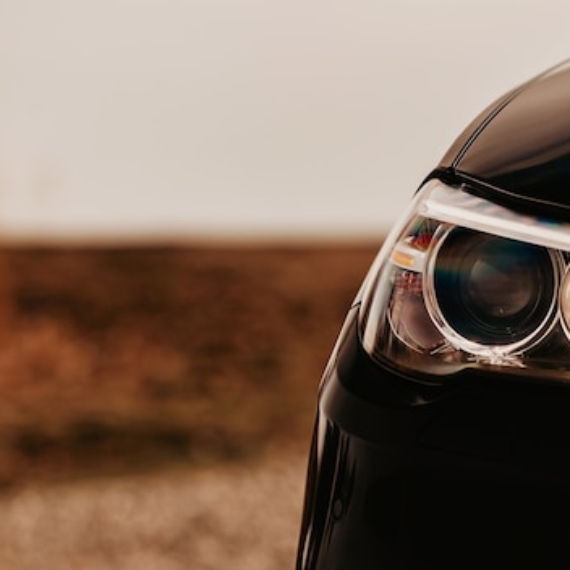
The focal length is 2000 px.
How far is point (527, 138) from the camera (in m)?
2.506
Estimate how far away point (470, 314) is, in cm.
240.4
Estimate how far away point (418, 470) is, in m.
2.278
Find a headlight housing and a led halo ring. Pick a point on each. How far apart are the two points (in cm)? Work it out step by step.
Headlight housing: at (514, 300), depth ≈ 238.8 cm
Led halo ring: at (531, 306), depth ≈ 238.5 cm
Offset in the image plane ≈ 2.3 cm
Depth offset = 238.8 - 238.5 = 0.3 cm
Distance = sqrt(offset in the image plane^2 + depth offset^2) = sqrt(2.3^2 + 0.3^2) = 2.3 cm
